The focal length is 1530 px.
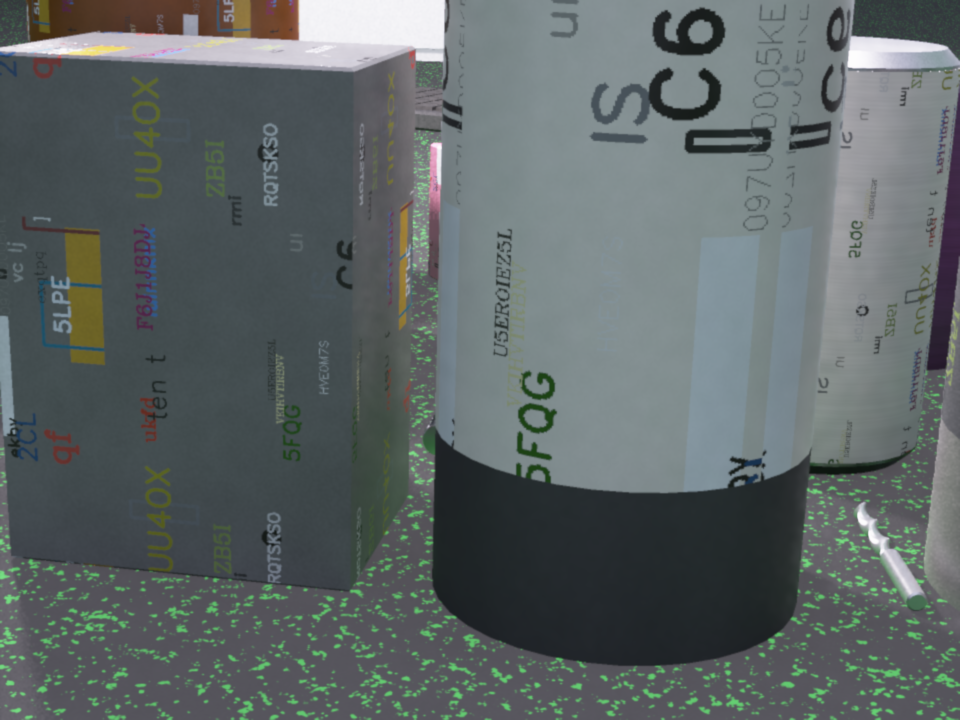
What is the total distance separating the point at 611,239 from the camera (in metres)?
0.304

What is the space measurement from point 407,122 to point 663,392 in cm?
11.2

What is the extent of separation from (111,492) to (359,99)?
0.112 meters

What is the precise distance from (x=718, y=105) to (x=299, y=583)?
0.494ft

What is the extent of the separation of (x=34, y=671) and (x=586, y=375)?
131 millimetres

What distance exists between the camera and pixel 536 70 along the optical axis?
0.301 m

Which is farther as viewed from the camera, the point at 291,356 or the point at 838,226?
the point at 838,226

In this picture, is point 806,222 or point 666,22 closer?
point 666,22

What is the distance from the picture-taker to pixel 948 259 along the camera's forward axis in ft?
1.775

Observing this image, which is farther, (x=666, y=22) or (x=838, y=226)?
(x=838, y=226)

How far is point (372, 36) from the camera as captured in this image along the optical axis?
5.401 feet

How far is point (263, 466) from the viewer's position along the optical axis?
0.355 meters

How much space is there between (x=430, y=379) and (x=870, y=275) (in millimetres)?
164

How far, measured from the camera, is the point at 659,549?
12.68 inches

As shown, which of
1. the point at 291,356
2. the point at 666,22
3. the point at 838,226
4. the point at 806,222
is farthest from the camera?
the point at 838,226

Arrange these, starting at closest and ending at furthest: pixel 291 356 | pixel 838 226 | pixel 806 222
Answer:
pixel 806 222 → pixel 291 356 → pixel 838 226

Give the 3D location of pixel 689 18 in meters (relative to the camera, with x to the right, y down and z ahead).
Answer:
(0.040, -0.065, 0.291)

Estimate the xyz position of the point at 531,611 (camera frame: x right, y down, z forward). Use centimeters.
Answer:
(1.1, 5.5, 33.2)

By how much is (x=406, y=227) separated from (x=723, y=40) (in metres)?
0.121

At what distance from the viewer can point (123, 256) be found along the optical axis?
347 mm

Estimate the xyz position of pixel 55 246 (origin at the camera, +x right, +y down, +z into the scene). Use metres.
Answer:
(-0.097, -0.026, 0.349)

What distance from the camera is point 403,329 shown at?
39.7 centimetres

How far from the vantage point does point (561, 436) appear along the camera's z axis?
31.8cm
